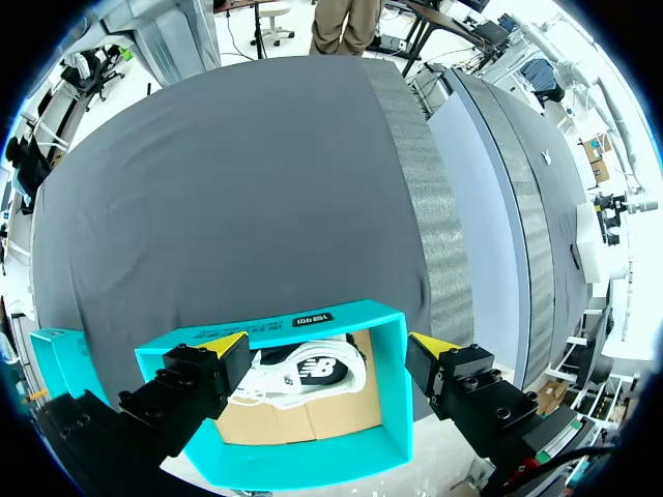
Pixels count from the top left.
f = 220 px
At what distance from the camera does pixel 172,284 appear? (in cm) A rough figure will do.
Somewhere near 33 cm.
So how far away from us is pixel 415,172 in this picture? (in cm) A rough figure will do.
About 42 cm from the camera.
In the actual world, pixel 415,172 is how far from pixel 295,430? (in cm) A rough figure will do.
Around 60 cm.
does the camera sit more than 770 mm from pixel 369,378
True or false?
False
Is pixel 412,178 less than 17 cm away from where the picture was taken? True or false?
False
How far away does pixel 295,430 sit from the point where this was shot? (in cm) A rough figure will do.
Around 33 cm.
